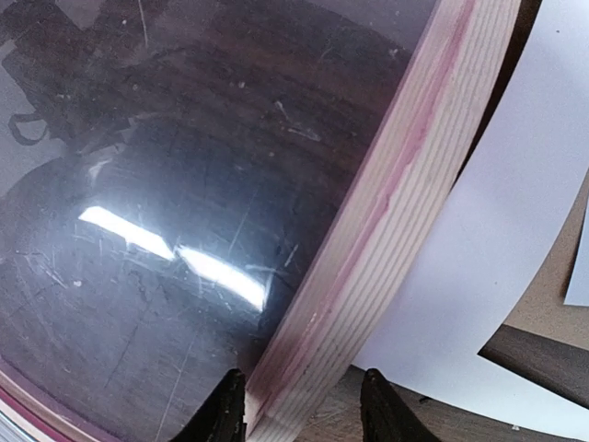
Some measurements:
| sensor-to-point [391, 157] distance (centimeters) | 8 |
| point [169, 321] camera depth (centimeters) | 10 |
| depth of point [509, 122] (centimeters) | 8 |
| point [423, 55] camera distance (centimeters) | 8 |
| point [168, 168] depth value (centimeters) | 9 |
